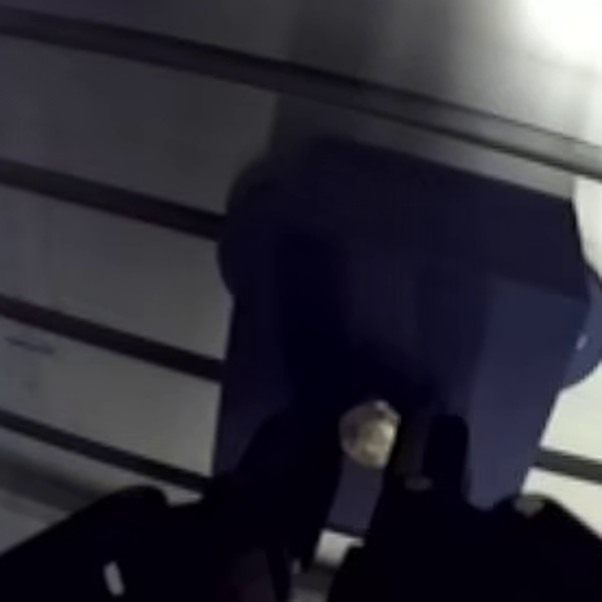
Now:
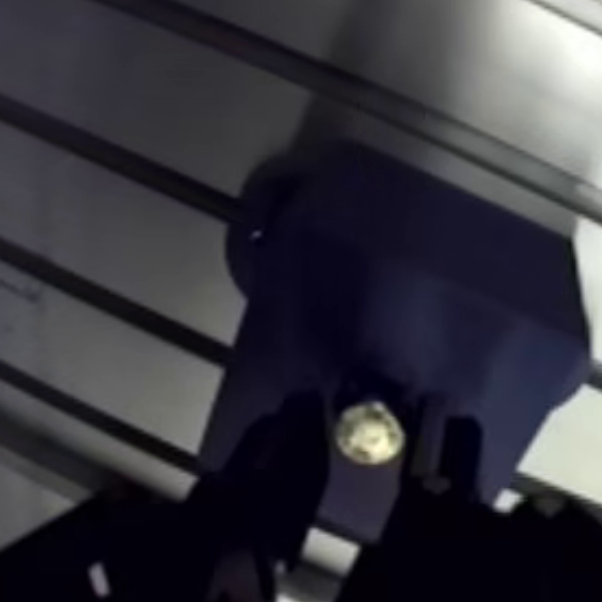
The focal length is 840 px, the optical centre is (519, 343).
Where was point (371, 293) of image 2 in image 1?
[364, 288]
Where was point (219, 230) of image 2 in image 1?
[210, 250]
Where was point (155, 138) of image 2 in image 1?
[139, 170]
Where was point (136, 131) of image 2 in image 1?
[118, 167]
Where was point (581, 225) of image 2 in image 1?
[582, 186]
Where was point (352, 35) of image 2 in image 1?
[312, 31]
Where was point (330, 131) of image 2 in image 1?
[305, 131]
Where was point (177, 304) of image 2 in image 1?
[190, 334]
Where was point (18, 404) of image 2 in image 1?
[52, 460]
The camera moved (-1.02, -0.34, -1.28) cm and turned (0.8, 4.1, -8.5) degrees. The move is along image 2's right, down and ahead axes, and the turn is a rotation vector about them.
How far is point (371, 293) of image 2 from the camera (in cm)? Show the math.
Same point in image 1: (364, 288)
Lens distortion: small
Without the rotation = (364, 288) rotated by (-0.8, -4.1, 8.5) degrees = (310, 272)
Shift in x = 310 - 371 = -61 px
Pixels from centre = 310 - 519 = -209 px
Depth = (focal length × move right - pixels from centre × move ahead) / shift = (840 × (-1.02) - (-209) × (-1.28)) / (-61) = (-856.8 - 267.52) / (-61) = -1124.32 / (-61) = 18.4 cm
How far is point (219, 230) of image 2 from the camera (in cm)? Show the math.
Same point in image 1: (210, 250)
Lens distortion: too large to triangulate
Estimated depth ≈ 24.9 cm
